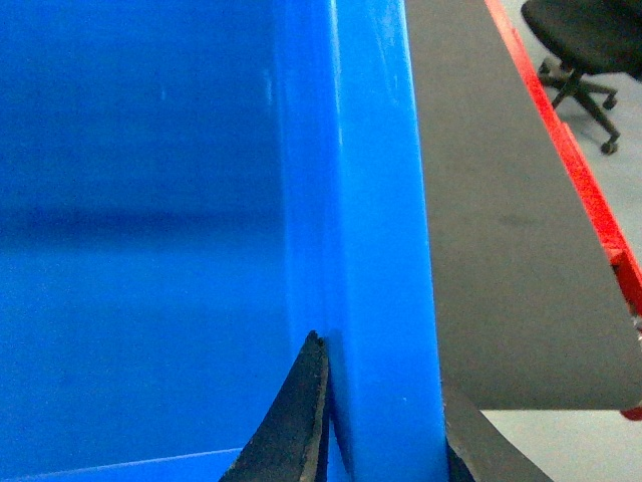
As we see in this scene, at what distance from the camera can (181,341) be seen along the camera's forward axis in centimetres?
21.7

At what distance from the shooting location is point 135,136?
0.767ft

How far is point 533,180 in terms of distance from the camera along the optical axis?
20.45 inches

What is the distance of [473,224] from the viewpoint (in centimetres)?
46.9

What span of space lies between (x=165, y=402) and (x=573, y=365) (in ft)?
1.210

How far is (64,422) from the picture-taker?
0.206m

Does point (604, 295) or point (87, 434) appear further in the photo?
point (604, 295)

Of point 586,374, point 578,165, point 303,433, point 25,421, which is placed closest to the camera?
point 303,433

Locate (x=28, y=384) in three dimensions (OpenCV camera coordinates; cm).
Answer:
(-15.5, 7.0, 20.7)

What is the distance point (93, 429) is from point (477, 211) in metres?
0.430

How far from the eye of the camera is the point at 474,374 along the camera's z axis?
37.4 cm

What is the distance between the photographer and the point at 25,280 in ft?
0.707

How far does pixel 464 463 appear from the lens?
5.9 centimetres

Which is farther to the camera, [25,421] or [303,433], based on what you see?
[25,421]

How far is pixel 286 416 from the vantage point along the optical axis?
67 mm

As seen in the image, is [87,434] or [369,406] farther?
[87,434]

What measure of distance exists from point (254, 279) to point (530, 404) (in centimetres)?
30.1

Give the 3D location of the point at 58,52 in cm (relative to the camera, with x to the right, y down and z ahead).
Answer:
(-15.9, -11.6, 23.6)

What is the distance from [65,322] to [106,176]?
8.4 cm

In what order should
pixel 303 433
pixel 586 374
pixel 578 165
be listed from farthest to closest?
pixel 578 165 → pixel 586 374 → pixel 303 433

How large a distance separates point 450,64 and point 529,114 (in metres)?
0.142

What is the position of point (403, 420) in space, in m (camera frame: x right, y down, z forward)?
(0.012, 0.028, 0.065)

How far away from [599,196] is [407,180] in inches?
22.46
